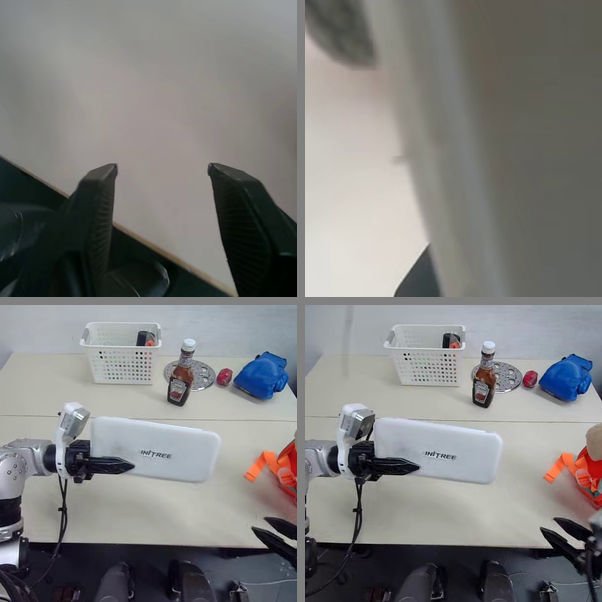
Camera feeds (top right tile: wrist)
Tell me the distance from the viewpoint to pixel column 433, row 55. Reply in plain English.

The distance from the camera to pixel column 433, row 55 is 0.049 metres.

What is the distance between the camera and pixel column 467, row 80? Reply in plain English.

Measured from the camera, pixel column 467, row 80 is 0.049 metres away.

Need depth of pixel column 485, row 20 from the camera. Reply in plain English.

From where the picture was taken, pixel column 485, row 20 is about 0.047 metres away.

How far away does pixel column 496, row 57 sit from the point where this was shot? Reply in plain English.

From the look of it, pixel column 496, row 57 is 0.048 metres from the camera.

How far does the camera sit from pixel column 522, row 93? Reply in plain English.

Along the camera's viewing axis, pixel column 522, row 93 is 0.048 metres out.

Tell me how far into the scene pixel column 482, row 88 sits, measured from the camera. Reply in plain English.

From the viewpoint of this photo, pixel column 482, row 88 is 0.049 metres away.

